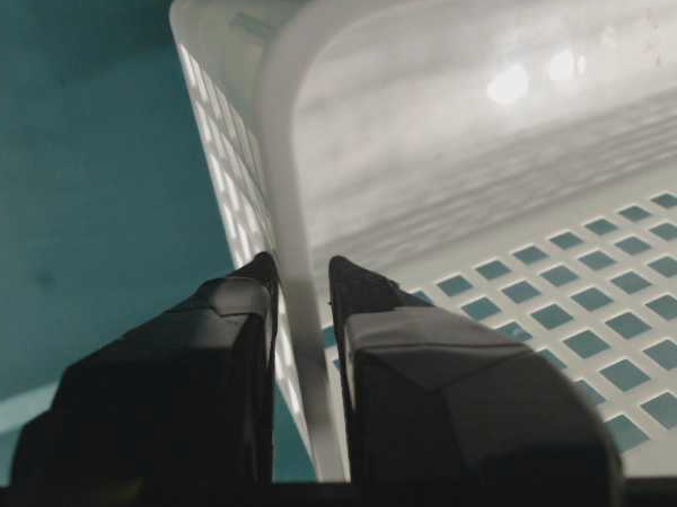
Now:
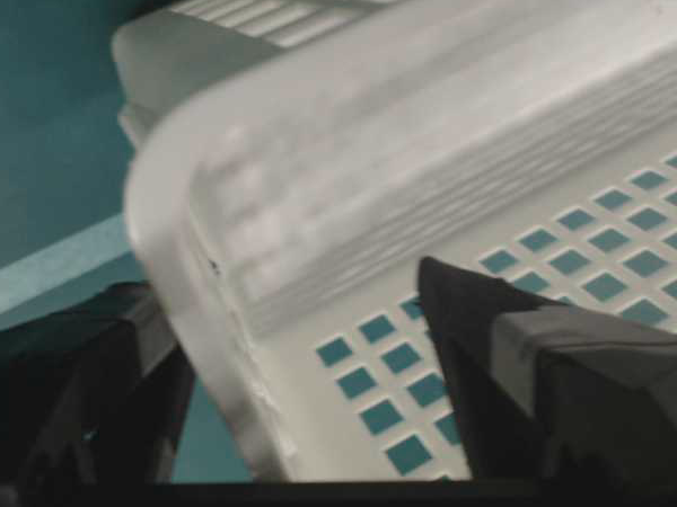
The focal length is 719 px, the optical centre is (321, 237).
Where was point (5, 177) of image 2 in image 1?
[104, 306]
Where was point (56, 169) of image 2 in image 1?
[143, 303]
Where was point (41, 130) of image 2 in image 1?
[139, 274]
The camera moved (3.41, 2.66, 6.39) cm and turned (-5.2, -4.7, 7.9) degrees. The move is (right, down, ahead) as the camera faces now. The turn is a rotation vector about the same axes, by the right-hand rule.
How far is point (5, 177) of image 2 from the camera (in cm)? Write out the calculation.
In image 1: (104, 306)
Lens distortion: small
Corrected for the turn = (104, 306) rotated by (5.2, 4.7, -7.9) degrees = (175, 264)
Parallax in x = 175 - 5 = 170 px
Pixels from centre = 175 - 321 = -146 px
Depth = (focal length * move right - pixels from centre * move ahead) / parallax = (719 * 3.41 - (-146) * 6.39) / 170 = (2451.79 - (-932.94)) / 170 = 3384.73 / 170 = 19.9 cm
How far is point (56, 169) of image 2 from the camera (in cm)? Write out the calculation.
In image 1: (143, 303)
Lens distortion: small
Corrected for the turn = (143, 303) rotated by (5.2, 4.7, -7.9) degrees = (211, 256)
Parallax in x = 211 - 56 = 155 px
Pixels from centre = 211 - 321 = -110 px
Depth = (focal length * move right - pixels from centre * move ahead) / parallax = (719 * 3.41 - (-110) * 6.39) / 155 = (2451.79 - (-702.9)) / 155 = 3154.69 / 155 = 20.4 cm
